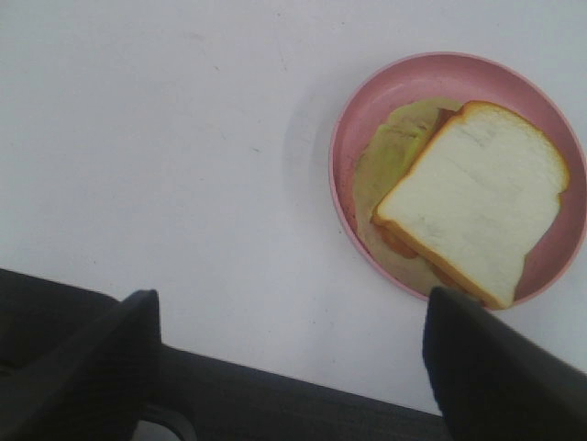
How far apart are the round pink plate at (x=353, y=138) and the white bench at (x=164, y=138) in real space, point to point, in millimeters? The distance is about 156mm.
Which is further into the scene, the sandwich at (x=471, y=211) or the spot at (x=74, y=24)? The spot at (x=74, y=24) sits farther back.
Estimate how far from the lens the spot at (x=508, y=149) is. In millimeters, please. The spot at (x=508, y=149) sits about 344mm away.
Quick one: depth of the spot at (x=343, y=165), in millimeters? I'd say 378mm.
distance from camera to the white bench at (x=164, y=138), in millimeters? That's 377mm.
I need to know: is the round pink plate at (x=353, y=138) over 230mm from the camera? Yes.
